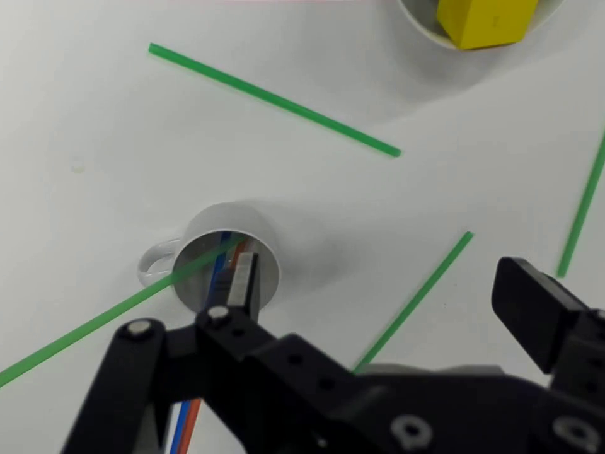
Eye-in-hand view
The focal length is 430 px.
Find the distance between the spot at pixel 247,27 and the camera.

The distance from the camera to the spot at pixel 247,27 comes out to 375 mm.

Give an estimate of the distance between the spot at pixel 348,115 and the spot at pixel 122,94.

The spot at pixel 348,115 and the spot at pixel 122,94 are 208 mm apart.

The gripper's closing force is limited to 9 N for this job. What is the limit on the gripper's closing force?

The closing force is limited to 9 N.

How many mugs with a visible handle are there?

Just one

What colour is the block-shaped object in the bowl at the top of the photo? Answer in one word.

Yellow

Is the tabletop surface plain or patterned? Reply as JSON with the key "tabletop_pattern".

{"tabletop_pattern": "plain"}

